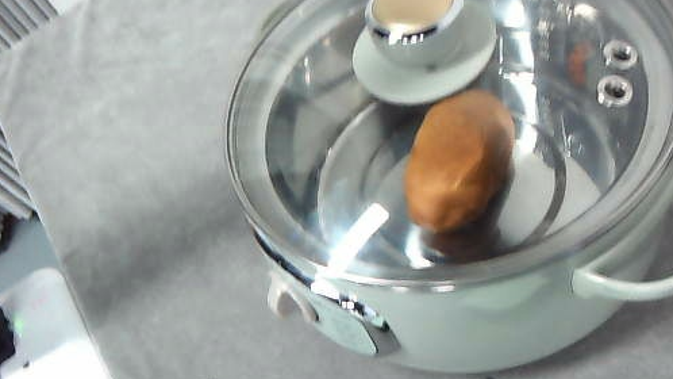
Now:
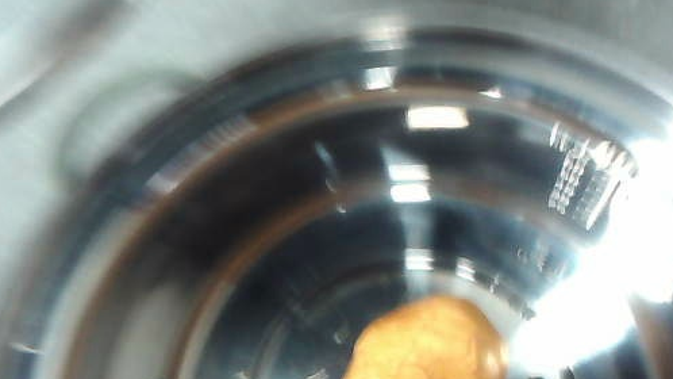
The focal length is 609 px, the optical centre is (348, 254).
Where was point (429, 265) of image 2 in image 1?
hidden
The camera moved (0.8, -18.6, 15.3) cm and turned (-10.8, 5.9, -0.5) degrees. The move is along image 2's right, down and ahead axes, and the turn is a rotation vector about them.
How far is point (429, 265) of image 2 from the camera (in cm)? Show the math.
Match in image 1: hidden, so can't triangulate
Estimated depth: about 26.3 cm
